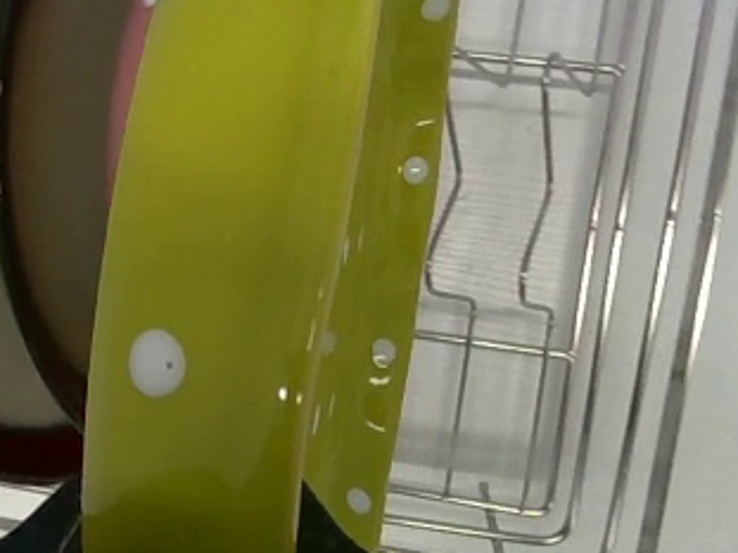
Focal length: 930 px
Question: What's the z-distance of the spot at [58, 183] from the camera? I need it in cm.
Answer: around 22.7 centimetres

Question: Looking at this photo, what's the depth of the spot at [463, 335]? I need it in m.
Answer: around 0.393 metres

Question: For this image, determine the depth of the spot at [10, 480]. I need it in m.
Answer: around 0.262 metres

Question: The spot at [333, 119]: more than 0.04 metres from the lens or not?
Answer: yes

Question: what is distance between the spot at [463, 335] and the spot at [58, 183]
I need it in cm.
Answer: around 20.8 centimetres

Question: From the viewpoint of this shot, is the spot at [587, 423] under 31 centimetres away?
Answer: no

